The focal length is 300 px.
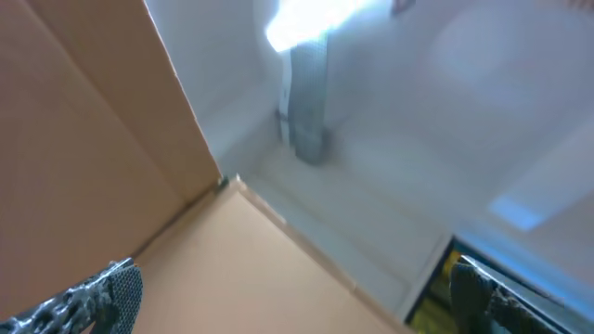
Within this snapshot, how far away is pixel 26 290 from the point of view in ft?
1.963

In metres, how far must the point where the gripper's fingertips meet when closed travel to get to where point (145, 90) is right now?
0.601

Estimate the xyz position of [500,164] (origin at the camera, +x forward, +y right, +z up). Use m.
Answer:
(1.848, 1.256, 0.017)

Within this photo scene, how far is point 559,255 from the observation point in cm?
194.2

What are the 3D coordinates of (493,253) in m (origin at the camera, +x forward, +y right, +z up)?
(2.303, 1.510, -0.666)

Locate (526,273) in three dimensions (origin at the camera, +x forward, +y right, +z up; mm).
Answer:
(2192, 1686, -779)

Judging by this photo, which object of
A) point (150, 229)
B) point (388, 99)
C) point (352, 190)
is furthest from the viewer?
point (352, 190)

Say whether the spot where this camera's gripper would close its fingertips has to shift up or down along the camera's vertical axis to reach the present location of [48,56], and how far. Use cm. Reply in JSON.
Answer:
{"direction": "up", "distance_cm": 19.7}

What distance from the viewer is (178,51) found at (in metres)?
1.997

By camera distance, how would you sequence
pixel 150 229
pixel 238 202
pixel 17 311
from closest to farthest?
pixel 17 311, pixel 150 229, pixel 238 202

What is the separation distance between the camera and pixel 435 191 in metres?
2.331

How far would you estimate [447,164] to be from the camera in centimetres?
210.9

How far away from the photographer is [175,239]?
92.5cm

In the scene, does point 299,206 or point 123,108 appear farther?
point 299,206

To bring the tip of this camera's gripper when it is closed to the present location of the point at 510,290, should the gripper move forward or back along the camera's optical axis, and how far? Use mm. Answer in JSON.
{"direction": "back", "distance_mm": 25}

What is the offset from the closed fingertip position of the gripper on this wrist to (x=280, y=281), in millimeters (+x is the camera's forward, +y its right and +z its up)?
(780, -48, -298)

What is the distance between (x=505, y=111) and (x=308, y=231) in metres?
1.710

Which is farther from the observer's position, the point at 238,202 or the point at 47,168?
the point at 238,202

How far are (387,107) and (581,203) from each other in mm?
1239

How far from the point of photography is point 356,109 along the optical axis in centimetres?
237.4

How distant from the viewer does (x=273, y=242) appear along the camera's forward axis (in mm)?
931

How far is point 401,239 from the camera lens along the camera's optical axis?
2586mm

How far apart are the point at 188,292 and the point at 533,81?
176.8 centimetres

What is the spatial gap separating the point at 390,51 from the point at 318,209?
1477 millimetres

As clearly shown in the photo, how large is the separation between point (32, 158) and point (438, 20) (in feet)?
5.827

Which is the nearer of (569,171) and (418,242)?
(569,171)

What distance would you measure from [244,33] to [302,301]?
2.078 m
